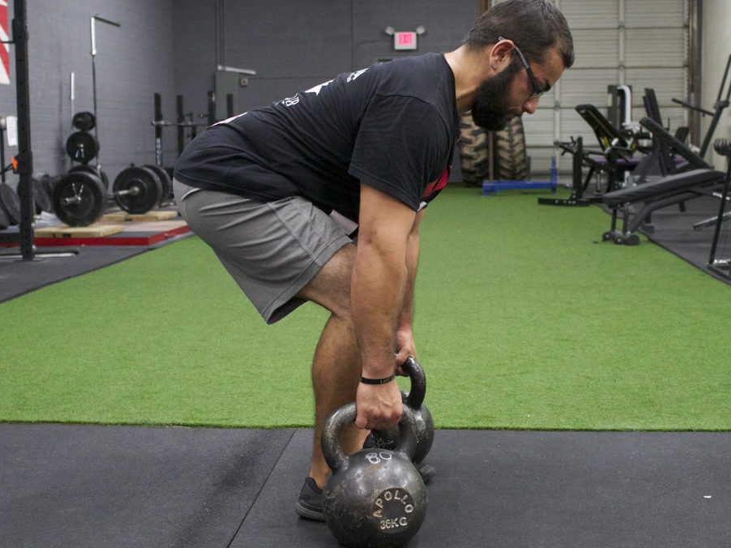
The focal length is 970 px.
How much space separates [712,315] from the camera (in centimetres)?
359

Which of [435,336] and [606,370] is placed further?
[435,336]

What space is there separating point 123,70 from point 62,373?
8012 millimetres

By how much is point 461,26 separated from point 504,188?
2.75 metres

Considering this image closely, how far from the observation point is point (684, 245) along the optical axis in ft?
19.2

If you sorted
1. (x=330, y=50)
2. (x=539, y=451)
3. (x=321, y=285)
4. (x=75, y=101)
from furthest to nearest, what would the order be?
(x=330, y=50) → (x=75, y=101) → (x=539, y=451) → (x=321, y=285)

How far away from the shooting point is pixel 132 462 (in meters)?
2.04

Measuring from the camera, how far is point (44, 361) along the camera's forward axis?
299cm

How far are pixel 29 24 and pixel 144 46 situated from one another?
10.8 feet

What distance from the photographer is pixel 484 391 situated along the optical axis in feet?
8.38

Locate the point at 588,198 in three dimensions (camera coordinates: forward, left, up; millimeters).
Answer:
(8828, -2033, 688)

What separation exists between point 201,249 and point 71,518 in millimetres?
4336

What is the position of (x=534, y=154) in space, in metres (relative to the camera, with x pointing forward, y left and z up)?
(12.57, -2.19, 1.55)

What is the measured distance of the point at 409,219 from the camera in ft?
4.67

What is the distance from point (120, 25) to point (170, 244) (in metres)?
4.48

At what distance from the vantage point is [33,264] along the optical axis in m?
5.34

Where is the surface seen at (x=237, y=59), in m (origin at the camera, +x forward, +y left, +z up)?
(12.38, 1.63, 2.72)

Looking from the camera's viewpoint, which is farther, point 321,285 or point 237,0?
point 237,0

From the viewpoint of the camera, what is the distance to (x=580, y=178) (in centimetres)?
893

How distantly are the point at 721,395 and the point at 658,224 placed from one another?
4.85 meters

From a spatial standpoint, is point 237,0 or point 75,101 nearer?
point 75,101

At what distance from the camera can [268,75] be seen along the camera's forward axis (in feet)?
40.6

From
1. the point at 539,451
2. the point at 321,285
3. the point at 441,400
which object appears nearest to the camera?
the point at 321,285
